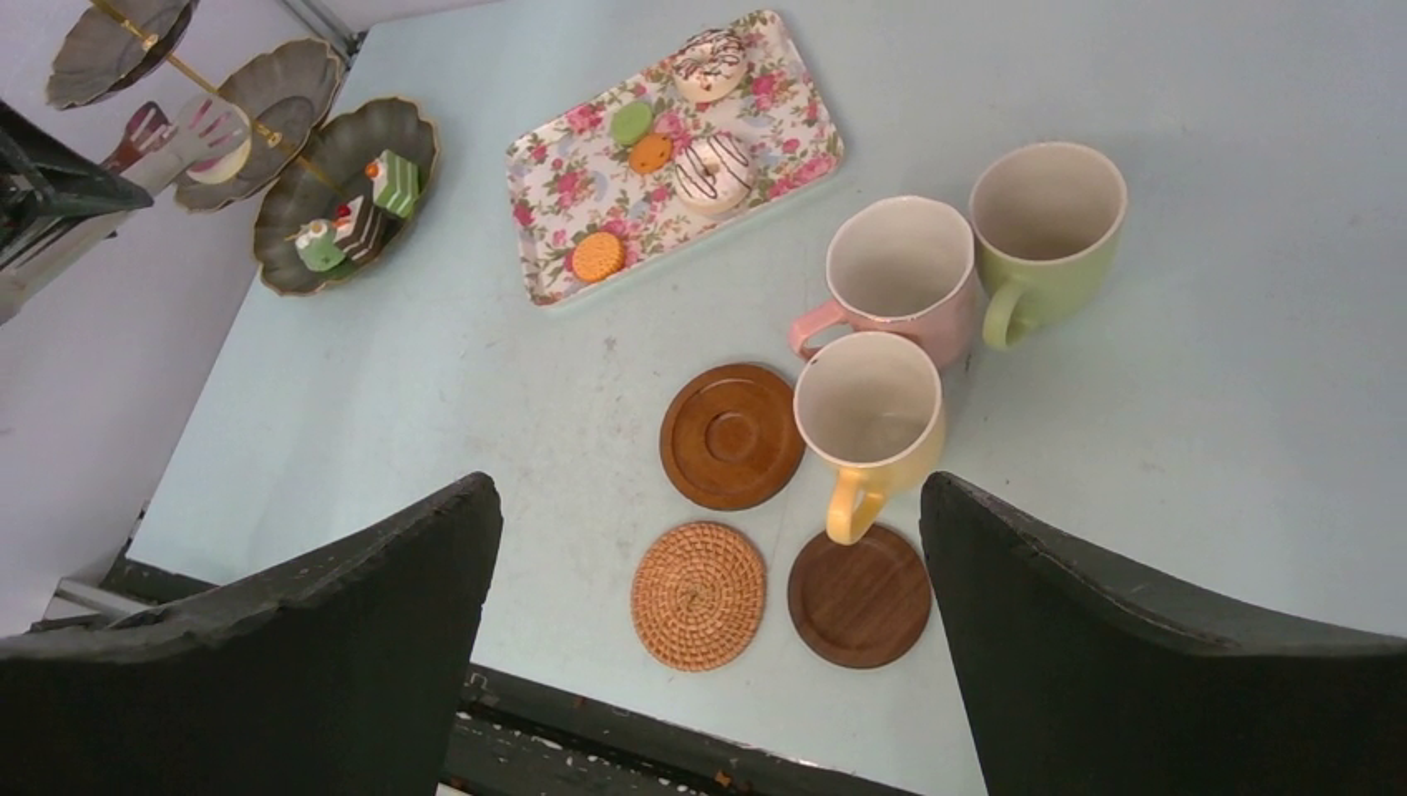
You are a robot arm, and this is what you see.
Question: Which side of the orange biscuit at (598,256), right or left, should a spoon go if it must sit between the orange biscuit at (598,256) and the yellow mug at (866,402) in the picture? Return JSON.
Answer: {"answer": "right"}

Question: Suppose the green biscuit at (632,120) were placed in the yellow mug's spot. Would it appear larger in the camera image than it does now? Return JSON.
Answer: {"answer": "yes"}

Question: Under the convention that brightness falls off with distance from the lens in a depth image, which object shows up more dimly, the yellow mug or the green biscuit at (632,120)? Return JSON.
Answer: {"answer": "the green biscuit"}

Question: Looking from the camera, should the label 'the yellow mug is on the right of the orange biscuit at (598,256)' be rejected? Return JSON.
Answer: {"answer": "no"}

